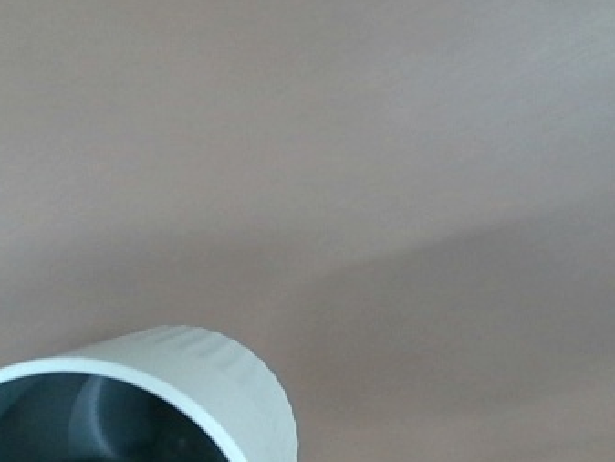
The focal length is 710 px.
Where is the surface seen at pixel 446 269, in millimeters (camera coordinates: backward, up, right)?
(-323, -18, 64)

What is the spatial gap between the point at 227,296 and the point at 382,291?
0.072m

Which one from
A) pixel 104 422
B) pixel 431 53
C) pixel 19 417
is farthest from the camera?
pixel 431 53

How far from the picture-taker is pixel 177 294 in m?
0.330

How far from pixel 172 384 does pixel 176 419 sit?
3.71 inches

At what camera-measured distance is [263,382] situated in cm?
24.2

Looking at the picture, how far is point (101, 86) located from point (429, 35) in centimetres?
14.9

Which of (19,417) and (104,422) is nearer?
(19,417)

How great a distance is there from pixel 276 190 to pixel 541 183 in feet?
0.392

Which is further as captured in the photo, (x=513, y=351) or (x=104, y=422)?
(x=513, y=351)

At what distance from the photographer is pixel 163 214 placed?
1.072ft

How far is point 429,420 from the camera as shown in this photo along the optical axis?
32.9 centimetres

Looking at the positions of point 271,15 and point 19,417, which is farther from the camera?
point 271,15

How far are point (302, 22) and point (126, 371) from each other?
0.211 metres

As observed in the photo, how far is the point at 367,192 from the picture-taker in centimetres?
32.1

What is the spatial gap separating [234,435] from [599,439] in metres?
0.245

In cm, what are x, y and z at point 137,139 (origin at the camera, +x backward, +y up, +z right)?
(-32.4, 4.1, -7.7)

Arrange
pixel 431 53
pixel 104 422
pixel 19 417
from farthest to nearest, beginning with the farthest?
pixel 431 53 → pixel 104 422 → pixel 19 417

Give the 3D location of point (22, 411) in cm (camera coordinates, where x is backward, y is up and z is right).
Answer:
(-19.5, -5.0, -7.9)

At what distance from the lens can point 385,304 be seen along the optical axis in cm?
32.5

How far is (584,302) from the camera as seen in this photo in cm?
32.1

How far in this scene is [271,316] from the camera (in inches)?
12.93

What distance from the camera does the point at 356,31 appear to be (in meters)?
0.315
